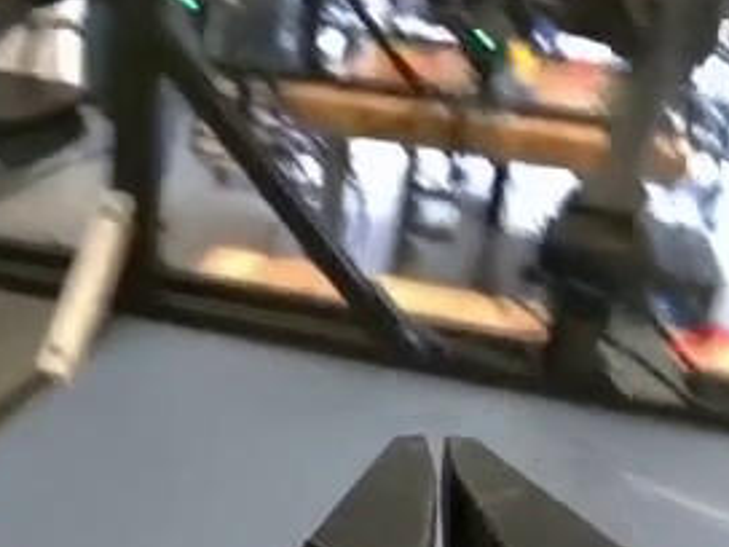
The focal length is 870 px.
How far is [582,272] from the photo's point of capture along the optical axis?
0.631 meters

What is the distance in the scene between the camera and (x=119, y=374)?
62.5 cm

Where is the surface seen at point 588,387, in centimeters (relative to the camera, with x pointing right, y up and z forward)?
(16.7, -8.6, 64.9)

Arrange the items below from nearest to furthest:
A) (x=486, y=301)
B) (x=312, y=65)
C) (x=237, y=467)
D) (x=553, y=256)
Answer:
(x=237, y=467), (x=553, y=256), (x=486, y=301), (x=312, y=65)

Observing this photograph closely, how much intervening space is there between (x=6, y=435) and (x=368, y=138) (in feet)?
3.892

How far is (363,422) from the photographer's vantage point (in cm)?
59.4

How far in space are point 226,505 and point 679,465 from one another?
0.303 m

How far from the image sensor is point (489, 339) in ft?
2.291

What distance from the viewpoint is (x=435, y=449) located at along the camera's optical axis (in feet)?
1.850

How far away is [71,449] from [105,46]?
11.22 inches

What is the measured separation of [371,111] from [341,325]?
98.7 cm

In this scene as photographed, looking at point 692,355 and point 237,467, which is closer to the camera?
point 237,467

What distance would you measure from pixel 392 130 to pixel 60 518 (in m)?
1.248

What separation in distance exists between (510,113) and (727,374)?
40.19 inches

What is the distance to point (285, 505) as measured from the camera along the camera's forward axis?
0.498m

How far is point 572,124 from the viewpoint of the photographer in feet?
5.331

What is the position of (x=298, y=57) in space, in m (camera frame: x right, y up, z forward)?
(-0.131, 0.428, 1.790)

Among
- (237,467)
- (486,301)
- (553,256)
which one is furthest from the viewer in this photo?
(486,301)

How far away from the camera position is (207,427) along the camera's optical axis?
56.8 centimetres

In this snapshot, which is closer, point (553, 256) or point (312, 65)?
point (553, 256)

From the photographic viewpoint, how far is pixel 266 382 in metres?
0.633

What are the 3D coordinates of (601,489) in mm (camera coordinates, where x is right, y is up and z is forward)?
(151, -137, 546)

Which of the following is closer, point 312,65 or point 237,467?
point 237,467
